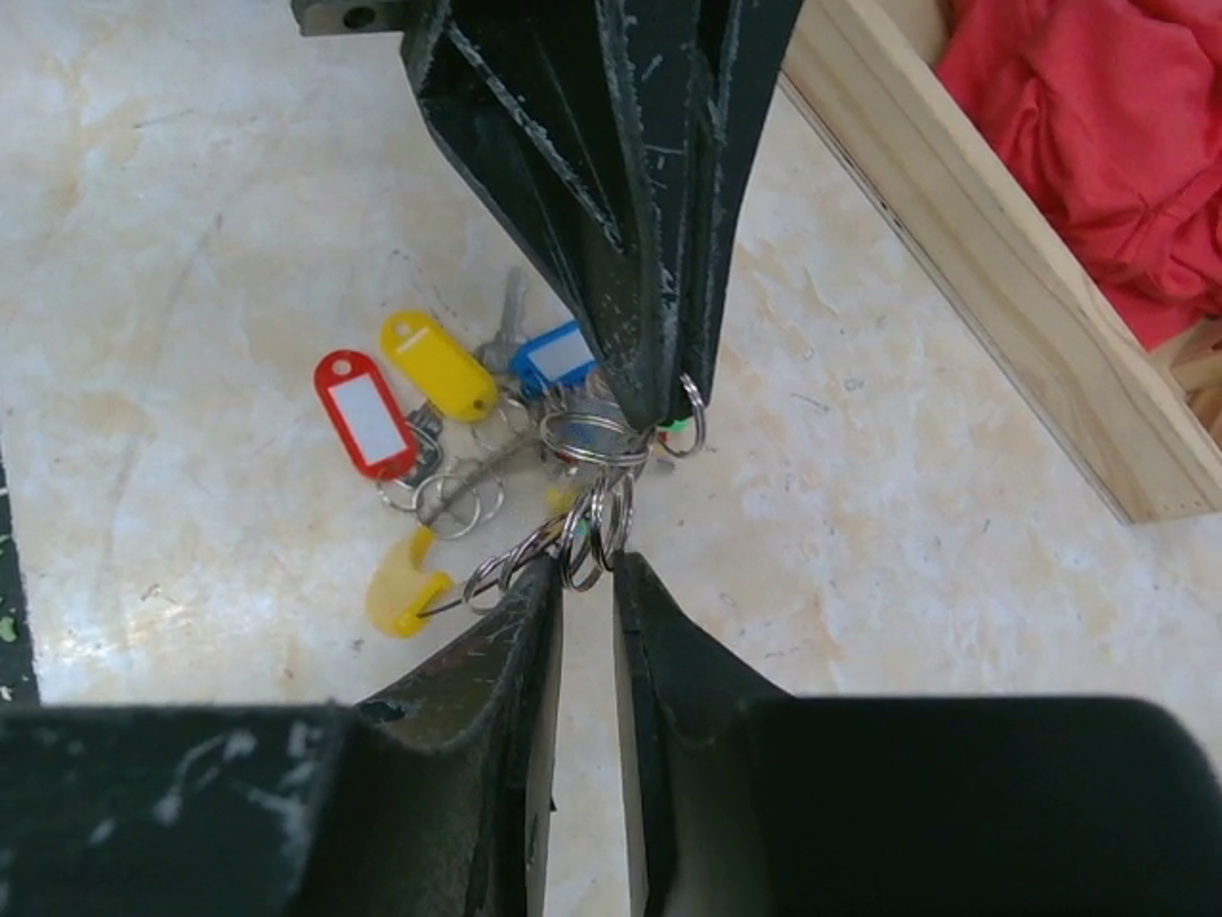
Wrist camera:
Q: Which half of a mirrored copy of this photo contains the yellow tag at 405,587, right or left?
A: right
Q: If the picture stays fixed, which way must the frame move to put the red tag at 375,434 in the centre, left or right?
A: left
Q: After a horizontal flip of this frame, like a selfie preview, where would the yellow tag at 405,587 appear: right or left?
A: right
